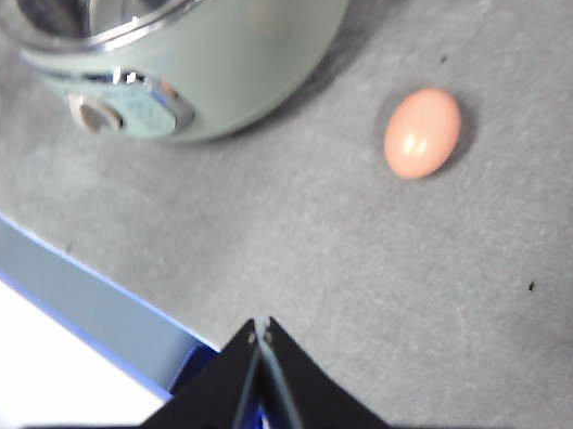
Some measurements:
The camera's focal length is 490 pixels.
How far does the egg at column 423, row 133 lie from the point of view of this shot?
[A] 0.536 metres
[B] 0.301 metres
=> B
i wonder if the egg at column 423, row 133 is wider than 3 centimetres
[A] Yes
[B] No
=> A
